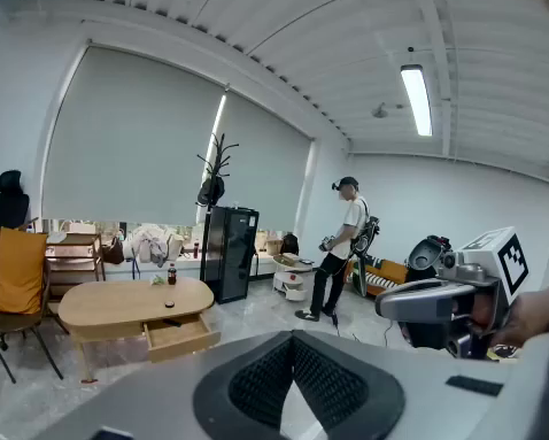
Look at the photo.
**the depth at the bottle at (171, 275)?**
roughly 115cm

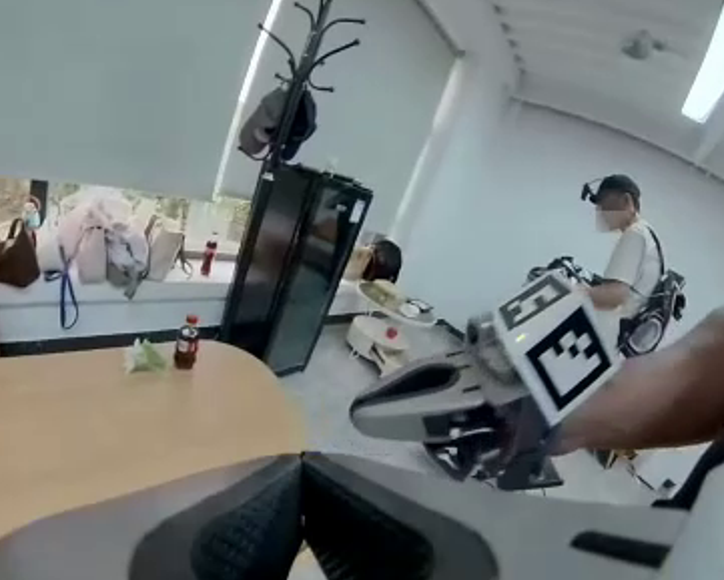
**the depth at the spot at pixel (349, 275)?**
roughly 250cm

